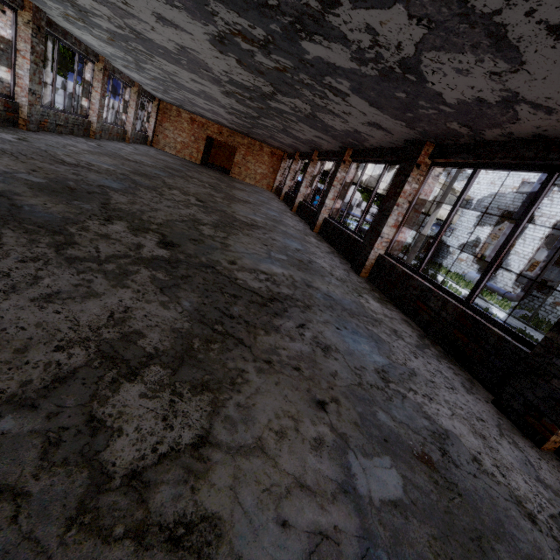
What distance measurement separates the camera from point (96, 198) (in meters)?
5.00

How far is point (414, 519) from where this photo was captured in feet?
5.46

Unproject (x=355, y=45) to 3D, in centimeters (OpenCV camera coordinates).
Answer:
(92, -284, 340)

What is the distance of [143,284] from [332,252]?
6.41m

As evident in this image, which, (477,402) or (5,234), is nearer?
(5,234)

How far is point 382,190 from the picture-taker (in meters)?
26.9

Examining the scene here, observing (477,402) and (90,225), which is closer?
(477,402)

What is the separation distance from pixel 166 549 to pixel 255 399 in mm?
983

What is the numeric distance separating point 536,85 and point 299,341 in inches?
139

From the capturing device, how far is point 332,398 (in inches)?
94.0

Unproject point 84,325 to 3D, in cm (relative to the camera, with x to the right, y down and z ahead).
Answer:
(-148, 34, 212)

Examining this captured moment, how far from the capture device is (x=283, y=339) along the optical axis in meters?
2.95

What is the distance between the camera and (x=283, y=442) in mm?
1816

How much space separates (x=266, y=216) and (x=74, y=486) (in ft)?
31.2

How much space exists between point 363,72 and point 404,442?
15.1ft

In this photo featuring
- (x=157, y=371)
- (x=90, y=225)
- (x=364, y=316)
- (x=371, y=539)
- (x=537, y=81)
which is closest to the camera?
(x=371, y=539)

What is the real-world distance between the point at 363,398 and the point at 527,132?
4263 mm

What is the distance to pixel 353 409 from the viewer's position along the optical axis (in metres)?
2.36

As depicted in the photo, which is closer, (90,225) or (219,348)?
(219,348)

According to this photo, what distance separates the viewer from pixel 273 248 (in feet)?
20.8

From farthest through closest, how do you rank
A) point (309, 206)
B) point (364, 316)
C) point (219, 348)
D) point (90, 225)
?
point (309, 206), point (364, 316), point (90, 225), point (219, 348)

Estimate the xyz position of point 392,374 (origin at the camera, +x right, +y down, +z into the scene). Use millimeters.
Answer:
(1256, 1051, 3129)

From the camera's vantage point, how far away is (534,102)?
3115 mm
